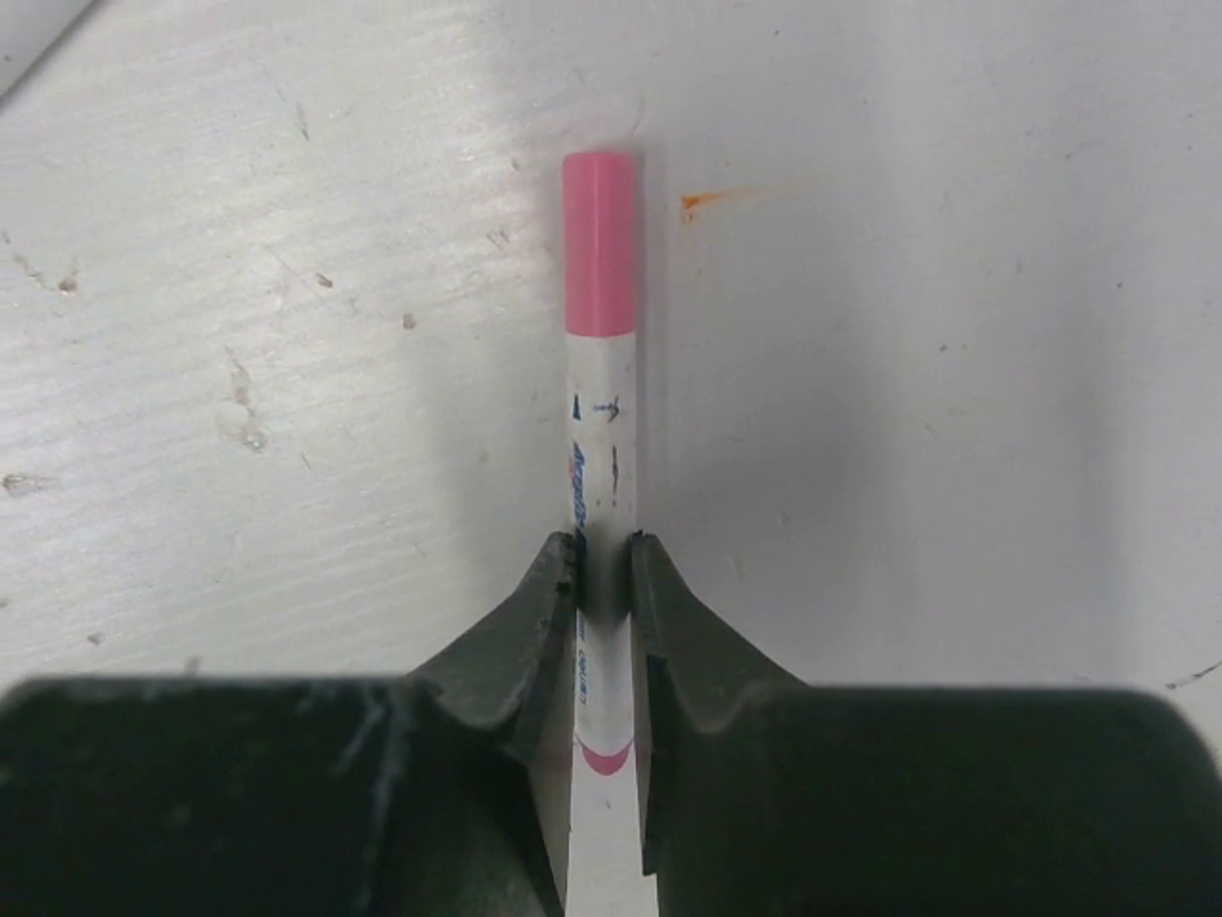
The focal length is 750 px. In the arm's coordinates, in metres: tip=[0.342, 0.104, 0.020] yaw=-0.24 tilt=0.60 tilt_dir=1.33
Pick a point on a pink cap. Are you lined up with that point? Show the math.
Pink cap: at (598, 239)
Where the gripper would land if lowered straight down: (606, 551)
Gap right in the image ~ -0.001 m
Gap up in the image ~ 0.060 m
Image right, in the arm's axes = (cos(yaw), sin(yaw)) = (cos(-0.24), sin(-0.24)) = (0.971, -0.238)
Image up, in the arm's axes = (-sin(yaw), cos(yaw)) = (0.238, 0.971)
Move = gap right * image right + gap up * image up = -0.001 * (0.971, -0.238) + 0.060 * (0.238, 0.971) = (0.013, 0.058) m
Goal = tip + move = (0.342, 0.104) + (0.013, 0.058) = (0.355, 0.162) m
Length of the move = sqrt(0.013**2 + 0.058**2) = 0.059 m
Lined up (within 0.02 m)? 0.059 >= 0.02, so no
